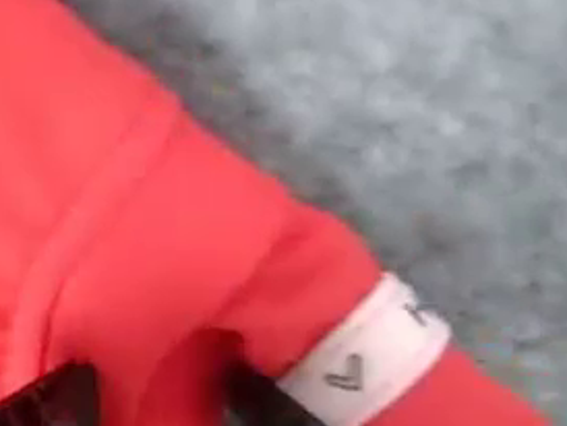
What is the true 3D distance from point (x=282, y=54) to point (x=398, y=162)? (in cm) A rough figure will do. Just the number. 2
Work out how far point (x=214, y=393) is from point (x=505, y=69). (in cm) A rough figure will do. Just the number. 5
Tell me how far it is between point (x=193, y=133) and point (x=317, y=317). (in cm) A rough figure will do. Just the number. 3
